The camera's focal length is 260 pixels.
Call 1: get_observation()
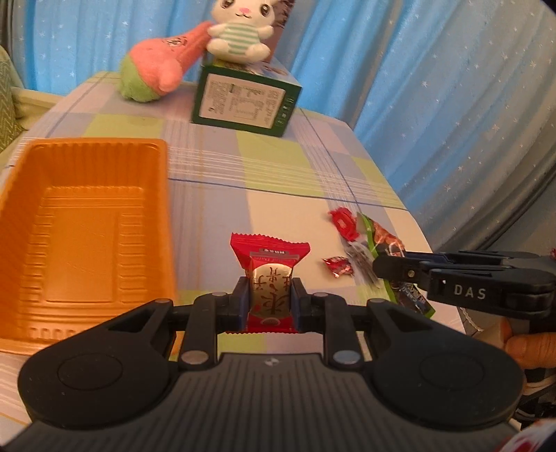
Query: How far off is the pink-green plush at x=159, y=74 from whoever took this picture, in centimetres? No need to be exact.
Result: 42
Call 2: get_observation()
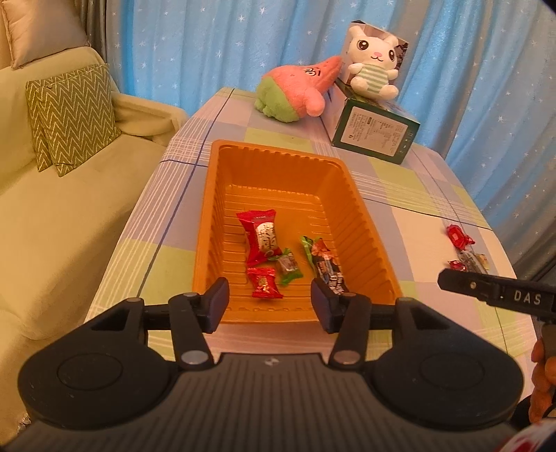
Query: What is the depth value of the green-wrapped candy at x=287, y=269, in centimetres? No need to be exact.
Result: 30
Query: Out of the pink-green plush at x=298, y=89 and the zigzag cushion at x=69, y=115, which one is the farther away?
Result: zigzag cushion
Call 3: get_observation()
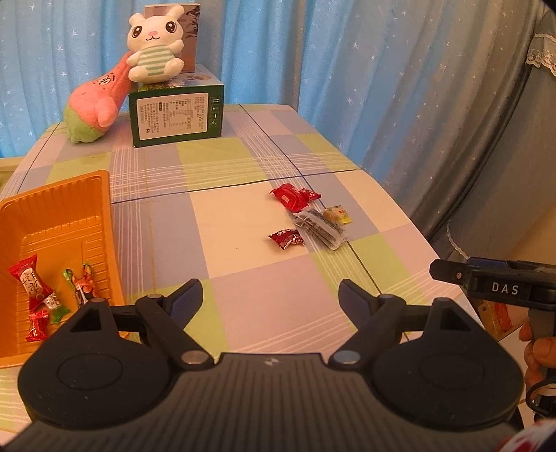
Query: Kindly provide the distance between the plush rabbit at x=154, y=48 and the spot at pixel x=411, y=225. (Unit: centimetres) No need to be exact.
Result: 62
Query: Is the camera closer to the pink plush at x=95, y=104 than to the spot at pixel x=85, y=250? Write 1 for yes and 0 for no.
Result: 0
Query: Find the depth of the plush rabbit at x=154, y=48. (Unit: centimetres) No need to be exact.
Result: 40
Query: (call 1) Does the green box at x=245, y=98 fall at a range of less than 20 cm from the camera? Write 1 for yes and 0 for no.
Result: 0
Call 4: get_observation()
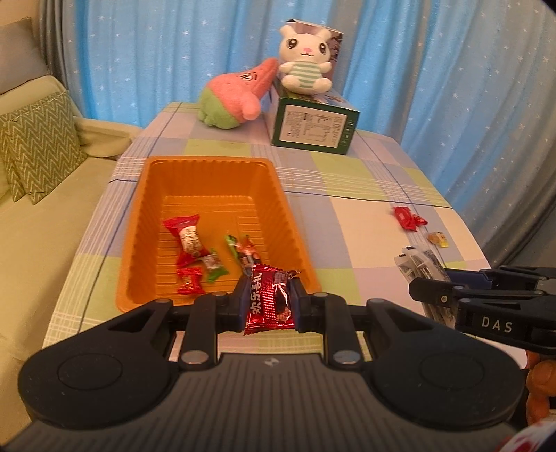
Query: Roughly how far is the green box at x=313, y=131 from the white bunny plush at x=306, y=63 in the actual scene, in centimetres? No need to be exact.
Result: 17
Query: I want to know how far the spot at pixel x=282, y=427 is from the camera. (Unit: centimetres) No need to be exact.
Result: 4
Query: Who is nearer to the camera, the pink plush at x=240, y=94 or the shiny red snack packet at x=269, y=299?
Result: shiny red snack packet
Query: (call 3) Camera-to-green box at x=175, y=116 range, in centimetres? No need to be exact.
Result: 49
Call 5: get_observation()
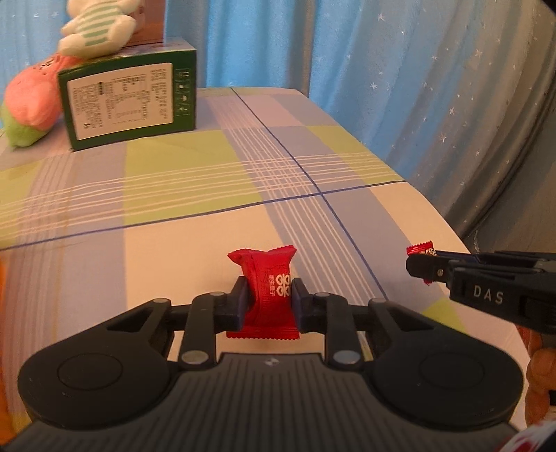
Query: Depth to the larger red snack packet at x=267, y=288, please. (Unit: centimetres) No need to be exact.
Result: 14
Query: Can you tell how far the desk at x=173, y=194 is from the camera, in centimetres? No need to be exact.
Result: 26
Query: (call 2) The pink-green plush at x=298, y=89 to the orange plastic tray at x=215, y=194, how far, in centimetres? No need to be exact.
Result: 39
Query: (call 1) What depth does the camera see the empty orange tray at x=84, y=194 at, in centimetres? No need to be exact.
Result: 28
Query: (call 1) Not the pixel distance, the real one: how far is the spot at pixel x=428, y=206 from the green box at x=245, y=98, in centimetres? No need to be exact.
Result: 100
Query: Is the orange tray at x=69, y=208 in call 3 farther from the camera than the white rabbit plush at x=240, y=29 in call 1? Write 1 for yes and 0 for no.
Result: 0
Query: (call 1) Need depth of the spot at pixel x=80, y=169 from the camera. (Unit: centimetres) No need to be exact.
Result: 28
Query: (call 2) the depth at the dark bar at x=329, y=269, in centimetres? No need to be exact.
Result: 30
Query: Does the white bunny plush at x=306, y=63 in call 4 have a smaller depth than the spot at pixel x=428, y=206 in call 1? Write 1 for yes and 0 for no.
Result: 1
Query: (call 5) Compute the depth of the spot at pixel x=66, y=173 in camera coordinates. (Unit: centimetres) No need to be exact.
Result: 26
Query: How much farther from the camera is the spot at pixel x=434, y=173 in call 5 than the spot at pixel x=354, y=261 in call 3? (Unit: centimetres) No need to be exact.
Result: 50
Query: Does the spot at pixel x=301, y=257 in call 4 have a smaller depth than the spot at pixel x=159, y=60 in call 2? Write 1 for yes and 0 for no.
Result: 1
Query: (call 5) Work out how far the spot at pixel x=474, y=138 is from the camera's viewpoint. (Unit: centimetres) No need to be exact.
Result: 70
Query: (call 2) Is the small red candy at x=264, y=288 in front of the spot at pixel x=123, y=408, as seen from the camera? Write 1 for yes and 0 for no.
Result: 0
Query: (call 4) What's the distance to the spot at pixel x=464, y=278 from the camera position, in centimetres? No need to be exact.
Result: 17
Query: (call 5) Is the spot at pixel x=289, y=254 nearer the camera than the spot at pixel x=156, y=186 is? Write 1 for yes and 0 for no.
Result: 1
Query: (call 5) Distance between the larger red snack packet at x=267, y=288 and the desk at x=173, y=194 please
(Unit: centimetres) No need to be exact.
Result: 17
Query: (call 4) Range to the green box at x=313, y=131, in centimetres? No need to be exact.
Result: 59
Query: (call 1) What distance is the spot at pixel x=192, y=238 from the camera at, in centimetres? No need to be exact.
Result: 31
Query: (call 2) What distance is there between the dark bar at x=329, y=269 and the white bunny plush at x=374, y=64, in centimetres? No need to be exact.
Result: 47
